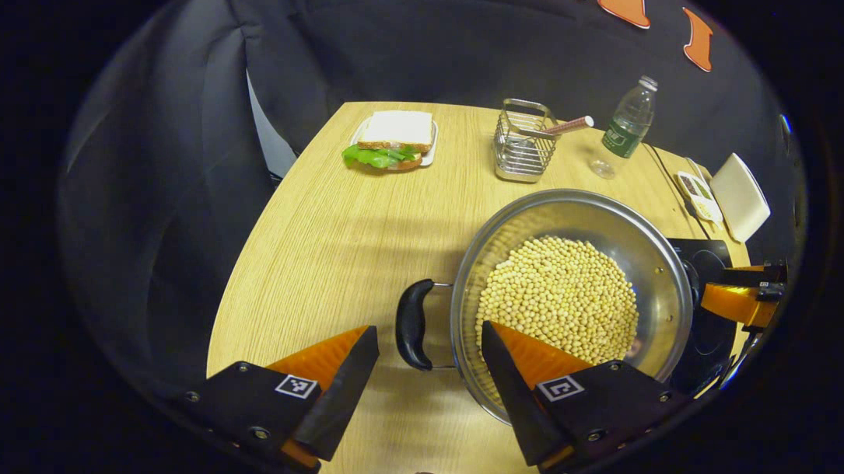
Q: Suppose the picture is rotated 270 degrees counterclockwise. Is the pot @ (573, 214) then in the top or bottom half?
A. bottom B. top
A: A
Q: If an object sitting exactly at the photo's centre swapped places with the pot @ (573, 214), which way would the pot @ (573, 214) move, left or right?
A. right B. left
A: B
